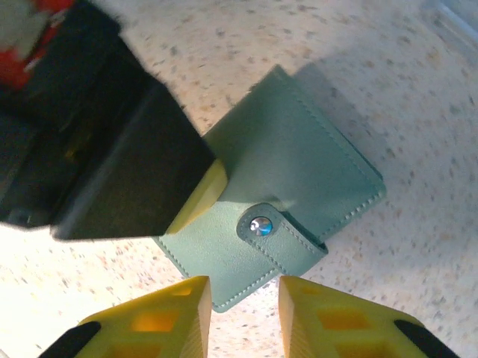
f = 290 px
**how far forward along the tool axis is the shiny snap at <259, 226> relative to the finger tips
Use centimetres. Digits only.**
4

